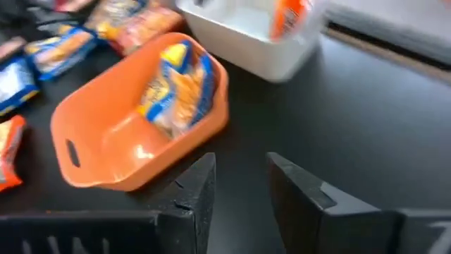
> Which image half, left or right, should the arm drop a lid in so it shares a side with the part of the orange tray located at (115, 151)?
left
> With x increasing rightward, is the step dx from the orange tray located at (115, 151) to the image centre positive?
yes
